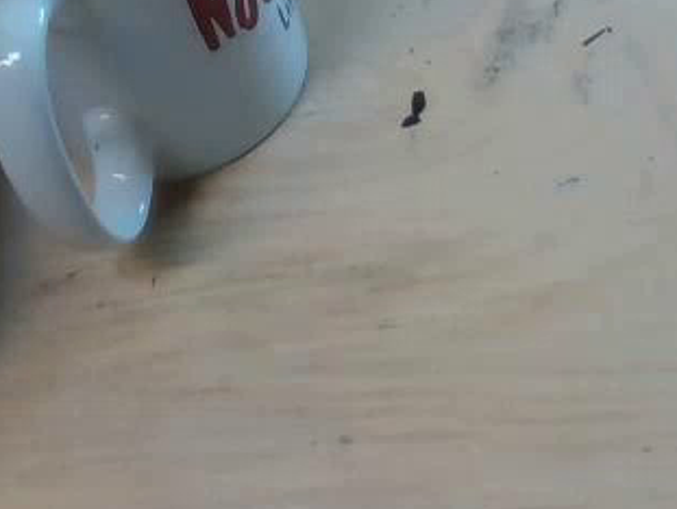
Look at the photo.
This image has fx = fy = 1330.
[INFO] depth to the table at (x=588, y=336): 32.1cm
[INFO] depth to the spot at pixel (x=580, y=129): 36.0cm
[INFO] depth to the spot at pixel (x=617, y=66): 36.9cm
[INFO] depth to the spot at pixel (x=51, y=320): 36.5cm
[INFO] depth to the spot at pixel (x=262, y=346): 34.4cm
